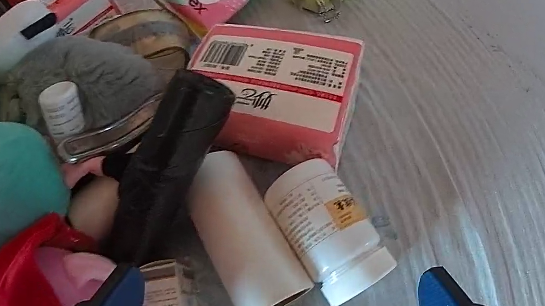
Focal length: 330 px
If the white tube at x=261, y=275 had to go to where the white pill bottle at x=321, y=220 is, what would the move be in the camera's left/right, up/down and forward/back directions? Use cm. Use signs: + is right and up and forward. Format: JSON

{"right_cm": 3.2, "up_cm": 3.0, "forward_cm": 0.1}

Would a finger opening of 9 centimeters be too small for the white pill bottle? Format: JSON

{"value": false}

